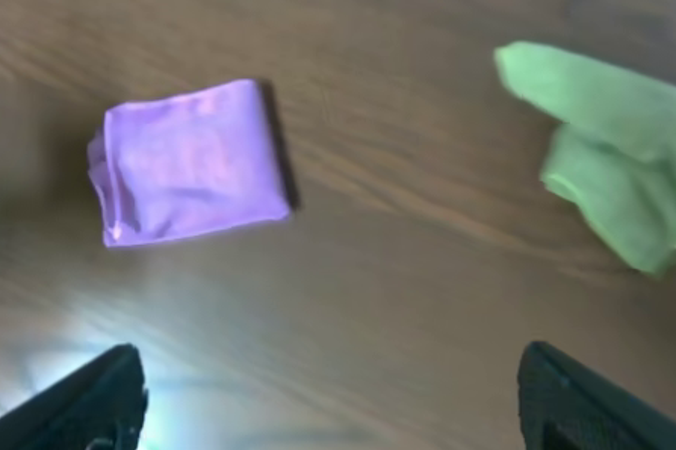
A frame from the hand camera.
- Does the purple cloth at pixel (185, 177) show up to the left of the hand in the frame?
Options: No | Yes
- Yes
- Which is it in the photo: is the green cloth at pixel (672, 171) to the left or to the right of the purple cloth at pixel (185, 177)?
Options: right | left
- right
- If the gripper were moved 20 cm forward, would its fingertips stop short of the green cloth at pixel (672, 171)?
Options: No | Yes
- Yes
